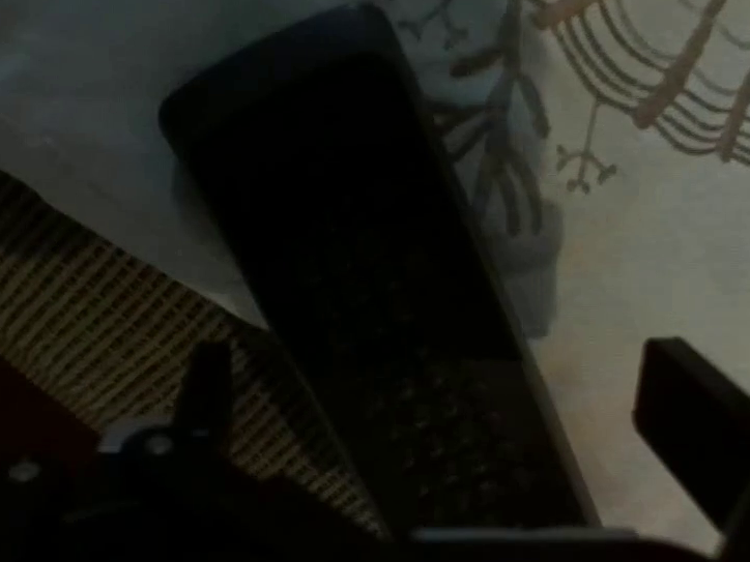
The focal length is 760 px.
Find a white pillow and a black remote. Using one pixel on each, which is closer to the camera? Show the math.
White pillow: at (715, 259), depth ≈ 20.0 cm
Black remote: at (353, 259), depth ≈ 16.8 cm
Depths: 16.8 < 20.0
Closer to the camera: black remote
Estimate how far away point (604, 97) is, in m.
0.185
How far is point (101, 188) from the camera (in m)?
0.174
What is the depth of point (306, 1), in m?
0.163
